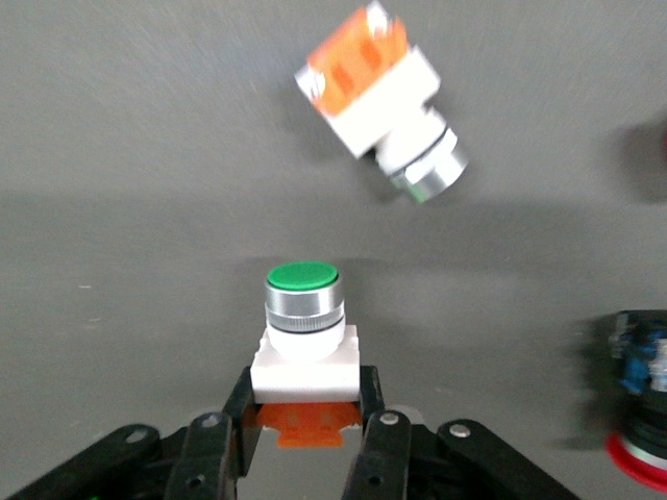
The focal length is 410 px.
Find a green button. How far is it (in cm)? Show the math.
Location: (295, 276)
Opposite edges: (268, 276), (337, 276)
Size in the image = 337 − 268 = 69 px
Actual size ≈ 2.6 cm
Depth = focal length × actual size / size in the image = 410 × 2.6 / 69 = 15.4 cm
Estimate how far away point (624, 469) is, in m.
0.185
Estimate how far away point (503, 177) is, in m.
0.171
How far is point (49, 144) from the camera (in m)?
0.171
